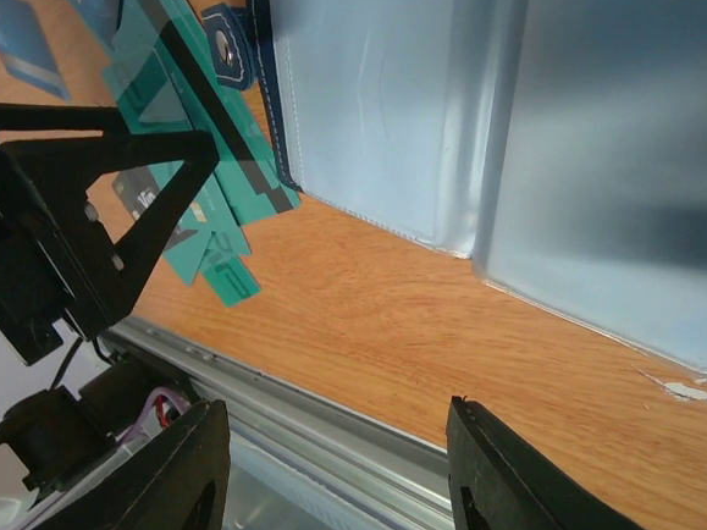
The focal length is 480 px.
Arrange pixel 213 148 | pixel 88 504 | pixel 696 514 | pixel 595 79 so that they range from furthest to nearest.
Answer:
pixel 213 148 > pixel 696 514 > pixel 595 79 > pixel 88 504

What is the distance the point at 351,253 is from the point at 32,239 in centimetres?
10.6

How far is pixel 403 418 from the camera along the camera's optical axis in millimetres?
230

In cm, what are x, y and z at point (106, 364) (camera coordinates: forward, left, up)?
(64.6, 33.9, -13.7)

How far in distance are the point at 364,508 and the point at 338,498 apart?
22 mm

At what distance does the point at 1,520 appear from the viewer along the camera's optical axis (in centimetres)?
37.9

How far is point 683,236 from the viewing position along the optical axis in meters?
0.093

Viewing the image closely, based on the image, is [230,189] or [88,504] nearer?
[88,504]

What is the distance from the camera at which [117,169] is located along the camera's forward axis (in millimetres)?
159

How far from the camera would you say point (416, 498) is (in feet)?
0.878

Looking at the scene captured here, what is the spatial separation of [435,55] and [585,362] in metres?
0.097

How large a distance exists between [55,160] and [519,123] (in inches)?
5.10

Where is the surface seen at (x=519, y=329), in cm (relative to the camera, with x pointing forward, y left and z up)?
(15.2, -5.2, -2.0)

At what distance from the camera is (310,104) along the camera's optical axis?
142 millimetres

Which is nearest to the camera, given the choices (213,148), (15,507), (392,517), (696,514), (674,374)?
(674,374)

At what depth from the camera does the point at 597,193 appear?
9.9 centimetres

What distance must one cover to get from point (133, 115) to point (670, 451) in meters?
0.252

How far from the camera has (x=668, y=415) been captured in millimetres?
135

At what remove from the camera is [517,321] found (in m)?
0.151

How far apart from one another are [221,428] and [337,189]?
0.085 m

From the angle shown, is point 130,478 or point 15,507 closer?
point 130,478

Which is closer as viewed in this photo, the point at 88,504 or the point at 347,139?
the point at 88,504

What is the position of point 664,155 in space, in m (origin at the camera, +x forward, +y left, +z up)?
(0.087, -0.056, 0.020)
